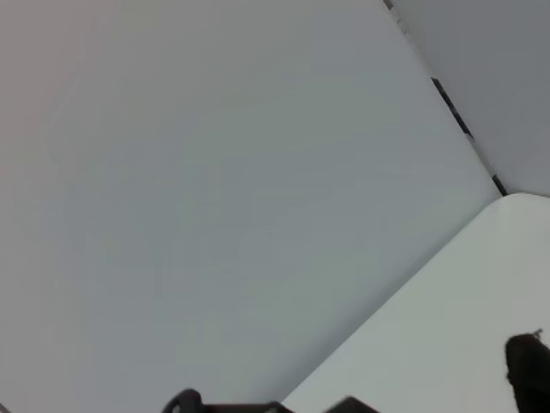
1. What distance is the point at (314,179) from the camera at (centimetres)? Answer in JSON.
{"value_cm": 67.7}
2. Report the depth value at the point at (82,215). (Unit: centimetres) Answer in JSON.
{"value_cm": 61.4}
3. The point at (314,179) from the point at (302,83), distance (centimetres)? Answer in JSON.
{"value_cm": 7.6}
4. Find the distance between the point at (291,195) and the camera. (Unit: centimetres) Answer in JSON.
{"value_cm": 67.1}
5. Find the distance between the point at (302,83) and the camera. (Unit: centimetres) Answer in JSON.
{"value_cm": 66.2}
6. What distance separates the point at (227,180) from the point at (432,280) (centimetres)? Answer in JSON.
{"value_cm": 18.3}
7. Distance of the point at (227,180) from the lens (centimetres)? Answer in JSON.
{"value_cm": 65.0}
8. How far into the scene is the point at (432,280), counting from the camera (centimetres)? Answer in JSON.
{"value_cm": 67.7}
